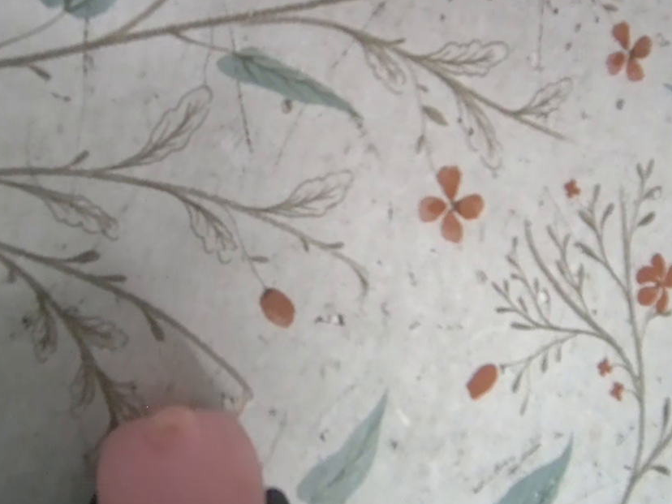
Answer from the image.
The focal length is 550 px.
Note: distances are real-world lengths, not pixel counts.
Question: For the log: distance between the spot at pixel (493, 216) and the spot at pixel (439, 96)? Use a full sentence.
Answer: In the real scene, the spot at pixel (493, 216) and the spot at pixel (439, 96) are separated by 1.1in, point to point.

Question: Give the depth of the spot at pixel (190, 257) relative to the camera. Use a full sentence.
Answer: The z-distance from the camera to the spot at pixel (190, 257) is 3.9in.

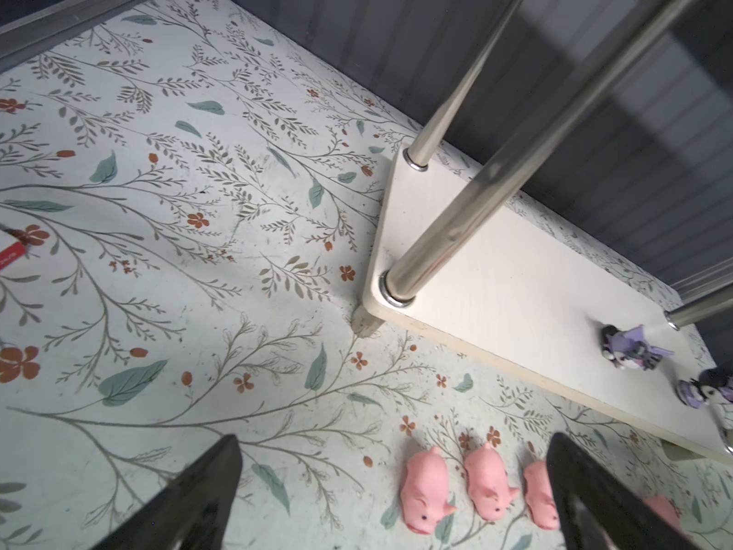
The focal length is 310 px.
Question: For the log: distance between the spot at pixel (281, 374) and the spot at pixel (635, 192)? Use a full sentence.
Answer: In the real scene, the spot at pixel (281, 374) and the spot at pixel (635, 192) are separated by 28.1in, point to point.

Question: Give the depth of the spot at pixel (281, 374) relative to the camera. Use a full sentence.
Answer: The z-distance from the camera to the spot at pixel (281, 374) is 9.0in.

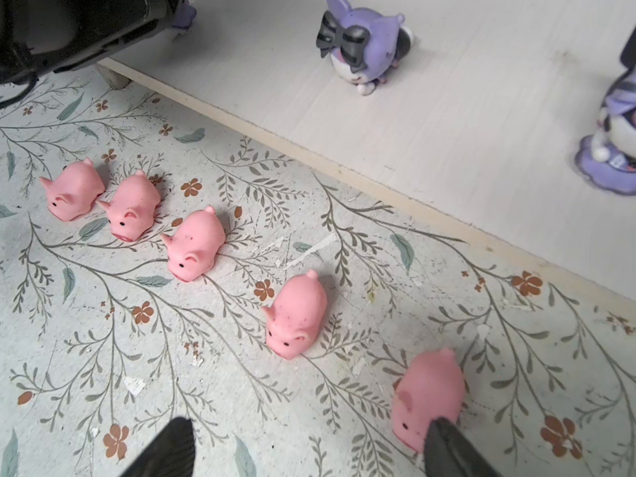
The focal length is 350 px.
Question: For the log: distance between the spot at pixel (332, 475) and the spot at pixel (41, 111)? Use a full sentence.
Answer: In the real scene, the spot at pixel (332, 475) and the spot at pixel (41, 111) are separated by 15.8in, point to point.

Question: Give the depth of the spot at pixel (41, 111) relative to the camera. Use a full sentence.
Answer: The z-distance from the camera to the spot at pixel (41, 111) is 13.6in.

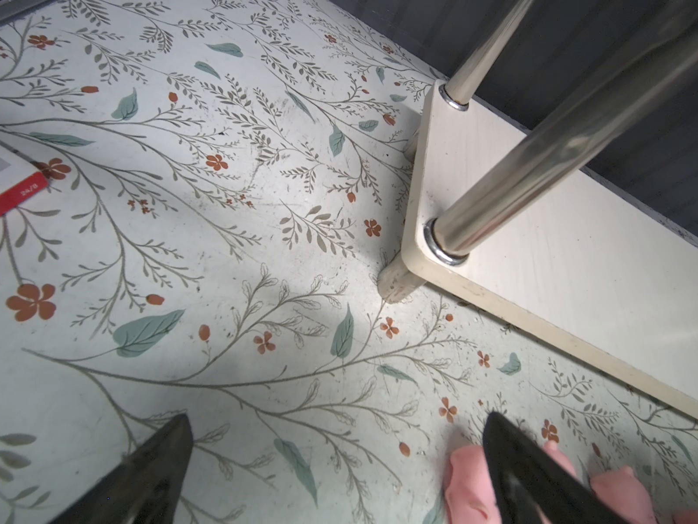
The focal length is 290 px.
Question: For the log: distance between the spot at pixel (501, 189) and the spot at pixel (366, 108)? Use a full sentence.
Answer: In the real scene, the spot at pixel (501, 189) and the spot at pixel (366, 108) are separated by 9.1in, point to point.

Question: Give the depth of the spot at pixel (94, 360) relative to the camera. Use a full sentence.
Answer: The z-distance from the camera to the spot at pixel (94, 360) is 5.2in.

